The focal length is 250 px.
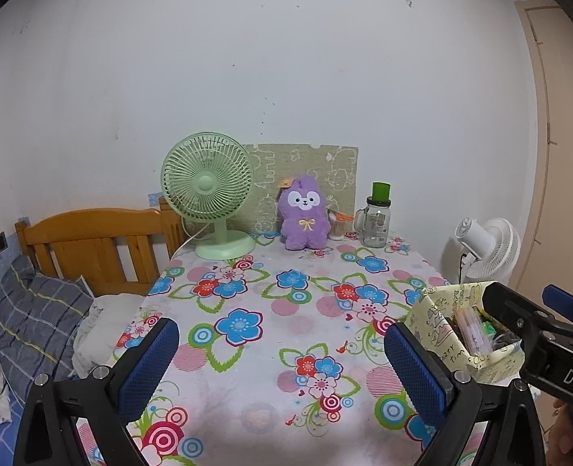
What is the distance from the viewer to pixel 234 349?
1.136 feet

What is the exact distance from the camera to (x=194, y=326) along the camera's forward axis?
0.387 metres

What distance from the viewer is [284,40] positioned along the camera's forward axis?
591 mm

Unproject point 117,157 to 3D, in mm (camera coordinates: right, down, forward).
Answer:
(-562, -263, 663)

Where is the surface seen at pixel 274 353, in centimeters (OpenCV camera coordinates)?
(-1.7, 18.1, 34.0)

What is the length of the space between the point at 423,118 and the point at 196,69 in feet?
2.499

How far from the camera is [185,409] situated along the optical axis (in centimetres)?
23.6

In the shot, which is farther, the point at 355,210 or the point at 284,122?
the point at 355,210

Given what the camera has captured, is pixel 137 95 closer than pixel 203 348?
No

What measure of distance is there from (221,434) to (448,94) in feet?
3.651

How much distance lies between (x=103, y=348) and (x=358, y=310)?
568 millimetres

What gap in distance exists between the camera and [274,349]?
349 millimetres

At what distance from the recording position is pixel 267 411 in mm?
246

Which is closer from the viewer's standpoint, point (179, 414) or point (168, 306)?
point (179, 414)

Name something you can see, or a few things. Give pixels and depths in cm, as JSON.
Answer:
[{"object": "flowered table", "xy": [286, 322], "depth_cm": 40.8}, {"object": "green desk fan", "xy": [213, 194], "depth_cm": 52.5}, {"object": "purple plush toy", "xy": [304, 214], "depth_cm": 67.2}, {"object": "green lid", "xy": [380, 191], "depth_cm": 64.9}, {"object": "pale yellow fabric box", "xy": [442, 330], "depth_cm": 25.1}]

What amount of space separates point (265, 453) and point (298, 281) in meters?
0.372

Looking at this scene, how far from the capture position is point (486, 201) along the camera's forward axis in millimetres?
822

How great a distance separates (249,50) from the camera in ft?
1.954
